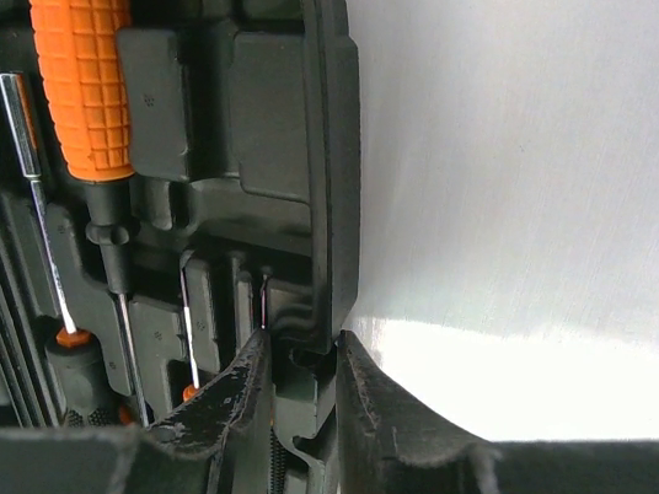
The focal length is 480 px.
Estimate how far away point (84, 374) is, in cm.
19.9
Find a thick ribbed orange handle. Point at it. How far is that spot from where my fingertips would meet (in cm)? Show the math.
Where the fingertips would meet: at (305, 339), depth ≈ 14.9 cm
Thick ribbed orange handle: at (92, 76), depth ≈ 12.7 cm
Ahead = object depth - fingertip depth = 12.7 - 14.9 = -2.2 cm
Right of the fingertips ≈ -5.6 cm
Down from the fingertips ≈ -7.2 cm
Straight-line distance = √(ahead² + right² + down²) = √((-2.2)² + (-5.6)² + (-7.2)²) = 9.4 cm
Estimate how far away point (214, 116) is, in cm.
12.7
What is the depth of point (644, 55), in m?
0.098
